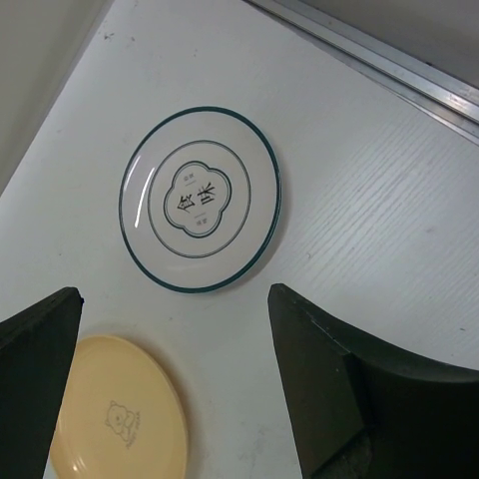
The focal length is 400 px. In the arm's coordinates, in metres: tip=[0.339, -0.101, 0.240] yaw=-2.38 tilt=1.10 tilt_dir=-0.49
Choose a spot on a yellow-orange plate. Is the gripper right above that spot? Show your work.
Yellow-orange plate: at (120, 429)
Where the gripper would land: (321, 292)
Error right in the picture: about -0.219 m
Error up in the picture: about -0.144 m
Picture right, in the arm's axes = (cos(yaw), sin(yaw)) = (cos(-2.38), sin(-2.38)) = (-0.724, -0.690)
Picture up, in the arm's axes = (-sin(yaw), cos(yaw)) = (0.690, -0.724)
Move = error right * picture right + error up * picture up = -0.219 * (-0.724, -0.690) + (-0.144) * (0.690, -0.724) = (0.059, 0.255) m
Target = tip + move = (0.339, -0.101) + (0.059, 0.255) = (0.398, 0.154) m
Length of the move = sqrt(0.059^2 + 0.255^2) = 0.262 m
Lined up (within 0.02 m)? 0.262 >= 0.02, so no
